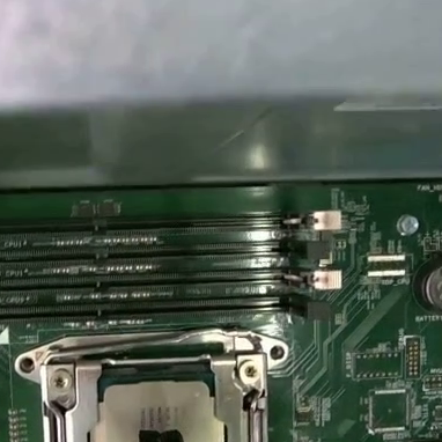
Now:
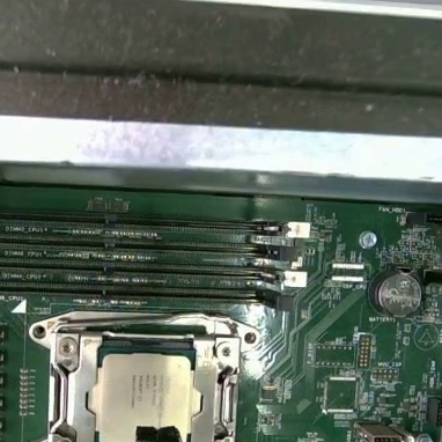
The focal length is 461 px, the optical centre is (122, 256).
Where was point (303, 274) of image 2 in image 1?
[337, 274]
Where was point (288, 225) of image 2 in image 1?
[314, 215]
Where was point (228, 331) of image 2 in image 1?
[250, 347]
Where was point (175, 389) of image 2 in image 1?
[193, 421]
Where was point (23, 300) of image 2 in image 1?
[5, 328]
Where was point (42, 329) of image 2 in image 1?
[29, 361]
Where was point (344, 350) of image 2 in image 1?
[389, 357]
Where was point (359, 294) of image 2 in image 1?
[401, 290]
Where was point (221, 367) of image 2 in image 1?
[246, 390]
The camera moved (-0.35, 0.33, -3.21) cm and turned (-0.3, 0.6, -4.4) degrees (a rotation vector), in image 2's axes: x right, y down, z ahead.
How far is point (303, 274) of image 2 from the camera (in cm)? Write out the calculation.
Match in image 1: (337, 274)
Lens distortion: small
Without the rotation = (337, 274) rotated by (0.3, -0.6, 4.4) degrees = (329, 288)
Parallax in x = 329 - 303 = 26 px
Pixels from centre = 329 - 122 = 207 px
Depth = (focal length · move right - pixels from centre · move ahead) / parallax = (461 · (-0.35) - 207 · (-3.21)) / 26 = (-161.35 - (-664.47)) / 26 = 503.12 / 26 = 19.4 cm
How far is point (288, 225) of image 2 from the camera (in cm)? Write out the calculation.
Match in image 1: (314, 215)
Lens distortion: small
Without the rotation = (314, 215) rotated by (0.3, -0.6, 4.4) degrees = (311, 227)
Parallax in x = 311 - 288 = 23 px
Pixels from centre = 311 - 122 = 189 px
Depth = (focal length · move right - pixels from centre · move ahead) / parallax = (461 · (-0.35) - 189 · (-3.21)) / 23 = (-161.35 - (-606.69)) / 23 = 445.34 / 23 = 19.4 cm
